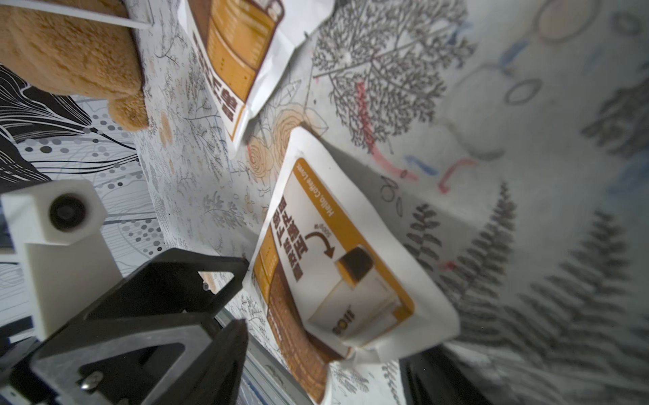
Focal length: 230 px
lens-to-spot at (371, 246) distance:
8.6 centimeters
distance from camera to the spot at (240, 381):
9.0 centimeters
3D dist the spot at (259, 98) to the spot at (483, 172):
9.3 centimeters
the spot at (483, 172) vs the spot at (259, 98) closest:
the spot at (483, 172)
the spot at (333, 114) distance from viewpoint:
9.6 centimeters
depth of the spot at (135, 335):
11.4 centimeters
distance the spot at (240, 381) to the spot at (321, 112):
10.9 centimeters
